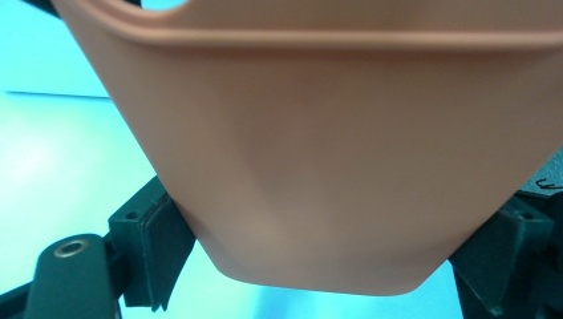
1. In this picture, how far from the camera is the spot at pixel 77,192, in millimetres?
196 millimeters.
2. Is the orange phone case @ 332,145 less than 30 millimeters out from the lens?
No.
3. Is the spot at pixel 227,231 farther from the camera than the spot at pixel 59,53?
No.
